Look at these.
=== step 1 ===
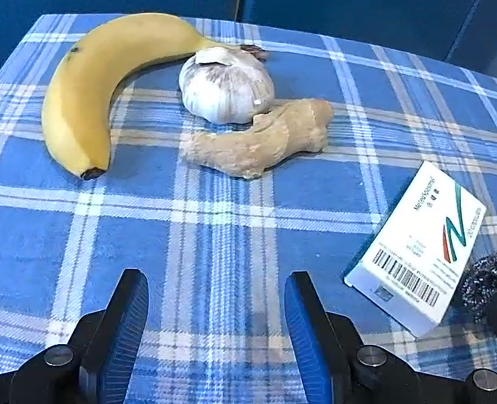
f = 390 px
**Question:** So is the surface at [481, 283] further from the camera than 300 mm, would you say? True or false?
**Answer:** false

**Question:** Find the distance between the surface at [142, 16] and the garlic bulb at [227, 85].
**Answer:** 86 mm

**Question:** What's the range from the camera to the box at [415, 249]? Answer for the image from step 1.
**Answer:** 178 mm

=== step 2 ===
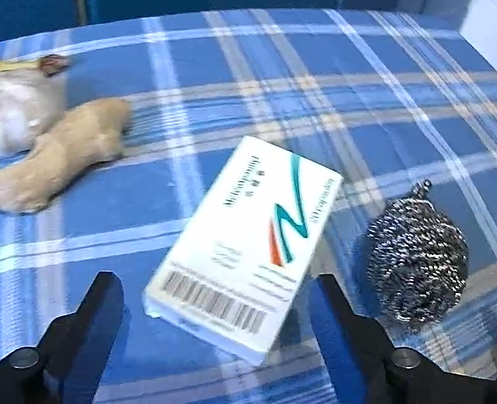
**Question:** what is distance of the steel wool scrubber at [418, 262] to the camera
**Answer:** 136 mm

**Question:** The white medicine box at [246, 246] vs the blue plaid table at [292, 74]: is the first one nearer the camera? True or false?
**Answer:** true

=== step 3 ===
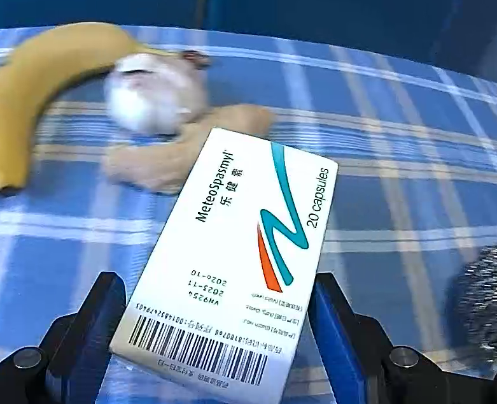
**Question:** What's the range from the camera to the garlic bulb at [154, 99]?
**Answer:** 189 mm

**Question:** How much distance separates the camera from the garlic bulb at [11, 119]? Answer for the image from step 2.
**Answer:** 162 mm

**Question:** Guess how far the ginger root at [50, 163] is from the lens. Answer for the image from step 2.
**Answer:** 161 mm

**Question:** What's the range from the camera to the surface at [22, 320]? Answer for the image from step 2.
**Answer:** 135 mm

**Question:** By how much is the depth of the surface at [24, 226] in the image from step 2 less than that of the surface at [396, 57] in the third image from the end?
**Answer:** 157 mm

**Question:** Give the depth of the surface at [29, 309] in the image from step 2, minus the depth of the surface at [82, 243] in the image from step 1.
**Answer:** -32 mm

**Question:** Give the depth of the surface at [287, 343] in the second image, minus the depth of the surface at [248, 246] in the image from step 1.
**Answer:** -37 mm

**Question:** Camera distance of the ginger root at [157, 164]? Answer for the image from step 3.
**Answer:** 179 mm

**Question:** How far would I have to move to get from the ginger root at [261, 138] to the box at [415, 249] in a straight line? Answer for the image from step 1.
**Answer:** 96 mm

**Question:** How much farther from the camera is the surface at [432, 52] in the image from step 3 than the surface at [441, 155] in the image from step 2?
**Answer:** 438 mm

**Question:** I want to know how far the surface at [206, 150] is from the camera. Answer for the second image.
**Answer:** 197 mm

